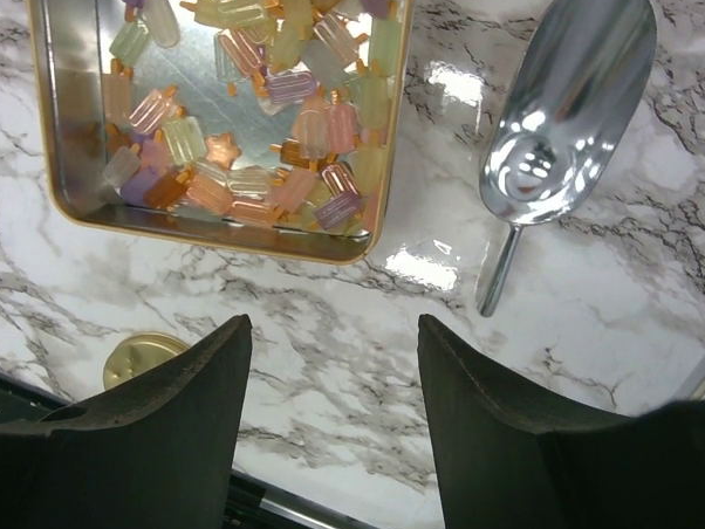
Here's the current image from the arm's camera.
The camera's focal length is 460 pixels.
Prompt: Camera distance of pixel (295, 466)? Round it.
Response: 0.36m

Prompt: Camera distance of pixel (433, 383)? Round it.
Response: 0.12m

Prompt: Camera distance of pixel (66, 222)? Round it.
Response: 0.32m

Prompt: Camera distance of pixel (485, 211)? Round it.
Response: 0.28m

